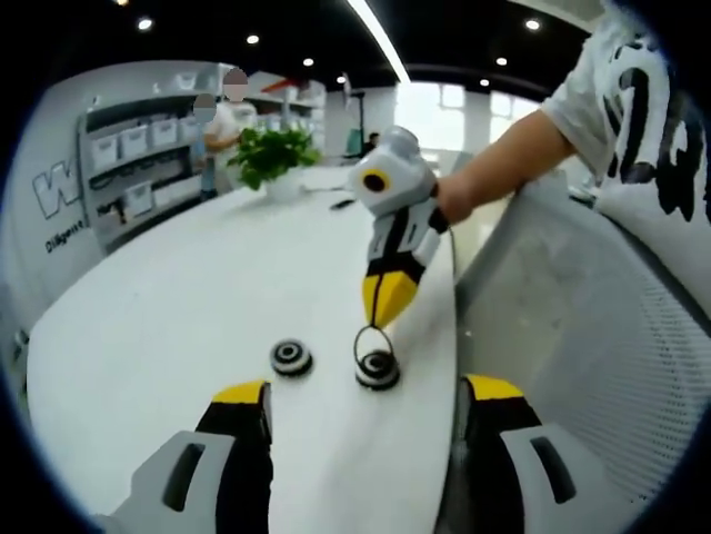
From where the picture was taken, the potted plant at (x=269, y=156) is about 714 millimetres away.
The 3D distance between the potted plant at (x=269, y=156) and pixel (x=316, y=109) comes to 4011 millimetres.
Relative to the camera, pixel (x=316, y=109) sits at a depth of 3638 millimetres.
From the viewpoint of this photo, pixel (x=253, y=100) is 2256 millimetres away.
